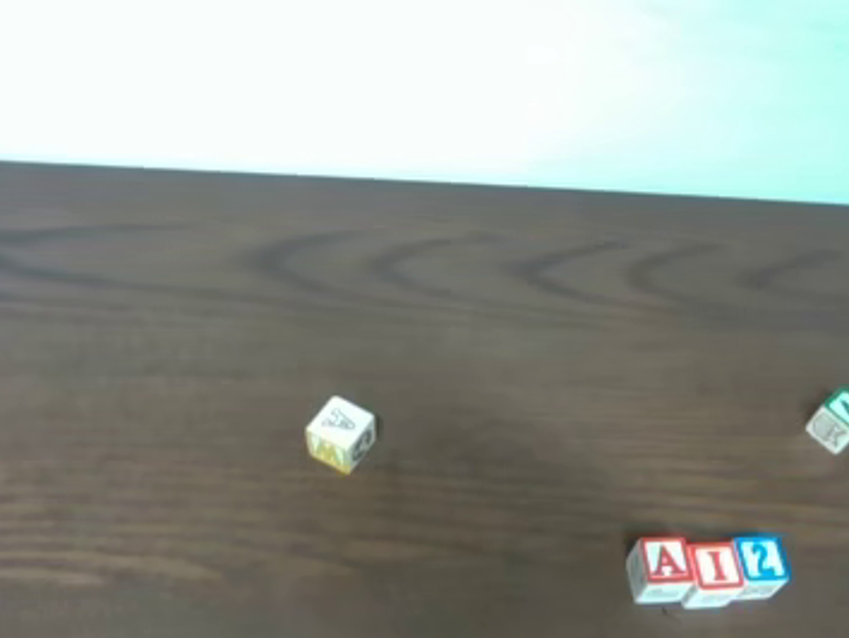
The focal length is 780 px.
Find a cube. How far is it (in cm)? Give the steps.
Pixel: (344, 428)
Opposite edges: (322, 459), (361, 408)
Apparent span = sqrt((361 - 322)^2 + (459 - 408)^2) = 64 px
Physical span: about 3.9 cm
Distance from the camera = focal length * physical span / apparent span = 780 * 3.9 / 64 = 47.5 cm
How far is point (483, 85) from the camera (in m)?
0.628
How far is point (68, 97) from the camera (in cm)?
59.3
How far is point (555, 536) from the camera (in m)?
0.489
